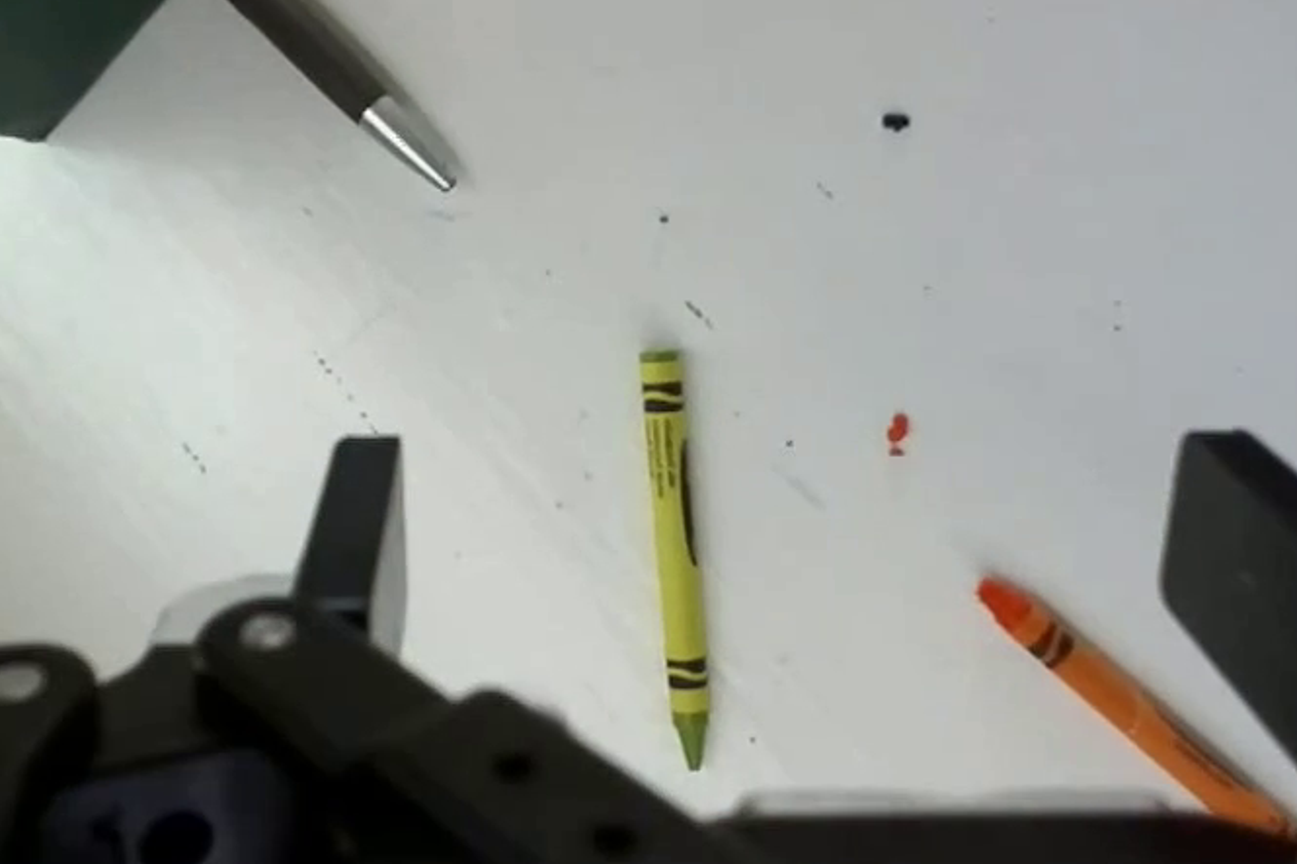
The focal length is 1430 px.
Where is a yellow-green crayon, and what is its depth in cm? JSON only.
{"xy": [675, 549], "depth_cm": 30.6}
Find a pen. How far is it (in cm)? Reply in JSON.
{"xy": [250, 4], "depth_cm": 31.6}
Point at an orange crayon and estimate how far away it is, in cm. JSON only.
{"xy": [1130, 706], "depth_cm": 29.4}
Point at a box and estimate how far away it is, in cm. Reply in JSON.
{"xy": [18, 20], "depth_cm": 28.7}
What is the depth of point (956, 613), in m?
0.303
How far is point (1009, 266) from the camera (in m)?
0.300
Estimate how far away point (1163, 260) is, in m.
0.295
